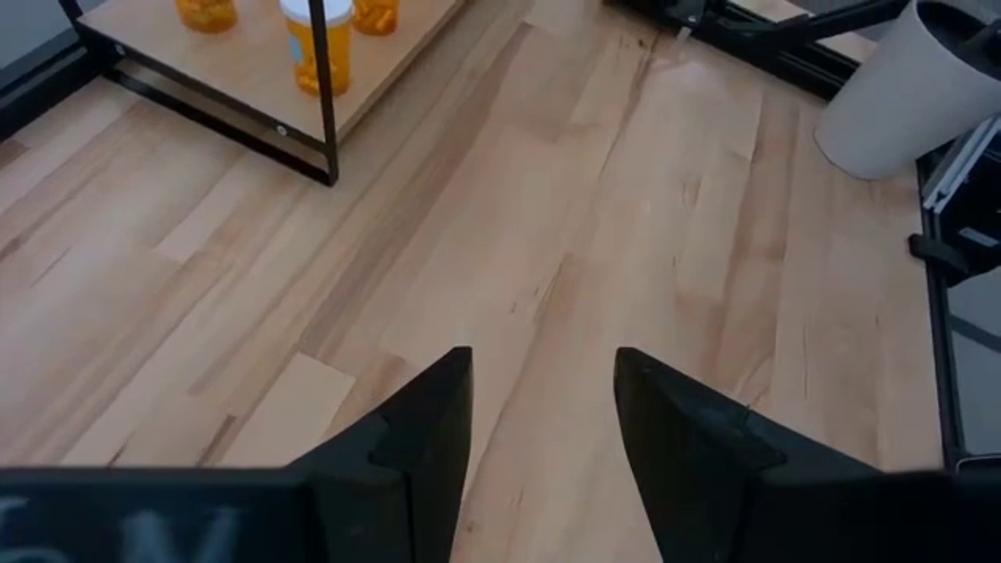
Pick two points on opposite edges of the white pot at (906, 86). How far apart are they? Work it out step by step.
Real size ~ 11.0 cm
Edge pixels: (871, 55), (967, 130)
Size in pixels = sqrt((967 - 871)**2 + (130 - 55)**2) = 122 px
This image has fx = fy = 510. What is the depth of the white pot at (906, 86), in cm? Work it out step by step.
Depth = focal length * real size / size in pixels = 510 * 11.0 / 122 = 46.0 cm
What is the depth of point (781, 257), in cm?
45.9
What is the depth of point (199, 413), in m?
0.292
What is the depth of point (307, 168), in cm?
38.2
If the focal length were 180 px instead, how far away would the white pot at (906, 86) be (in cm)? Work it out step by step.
Depth = focal length * real size / size in pixels = 180 * 11.0 / 122 = 16.2 cm
